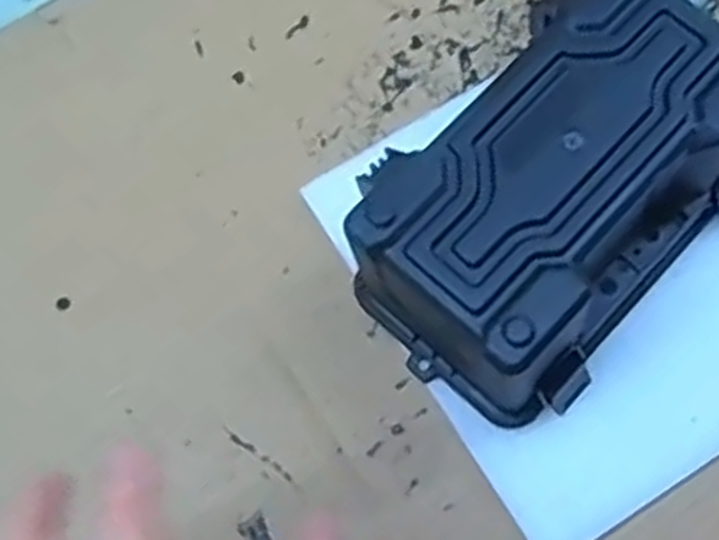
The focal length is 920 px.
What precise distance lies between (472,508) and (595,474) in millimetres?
54

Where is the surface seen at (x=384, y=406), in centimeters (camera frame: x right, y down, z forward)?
(1.3, 5.9, 40.1)

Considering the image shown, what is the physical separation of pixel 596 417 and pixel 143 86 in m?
0.269

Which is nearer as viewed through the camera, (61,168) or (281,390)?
(281,390)

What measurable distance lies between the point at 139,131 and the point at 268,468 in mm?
177

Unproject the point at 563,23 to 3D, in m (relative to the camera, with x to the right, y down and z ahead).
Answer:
(0.079, -0.094, 0.346)

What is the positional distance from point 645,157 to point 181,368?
222 millimetres

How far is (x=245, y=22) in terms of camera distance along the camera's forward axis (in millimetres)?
471

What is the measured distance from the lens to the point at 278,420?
40.7cm

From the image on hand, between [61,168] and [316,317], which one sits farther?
[61,168]

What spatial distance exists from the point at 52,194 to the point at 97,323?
70mm

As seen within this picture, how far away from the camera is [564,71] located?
1.114 ft

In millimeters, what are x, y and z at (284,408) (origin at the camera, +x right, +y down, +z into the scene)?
(-30, 60, 408)

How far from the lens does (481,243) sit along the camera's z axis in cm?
32.4

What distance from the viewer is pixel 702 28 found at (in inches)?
13.20

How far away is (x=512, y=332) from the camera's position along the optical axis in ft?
1.016

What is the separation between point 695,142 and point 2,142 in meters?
0.326

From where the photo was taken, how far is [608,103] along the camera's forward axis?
33.2 centimetres

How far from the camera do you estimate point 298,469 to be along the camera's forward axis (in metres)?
0.397

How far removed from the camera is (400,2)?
1.525ft
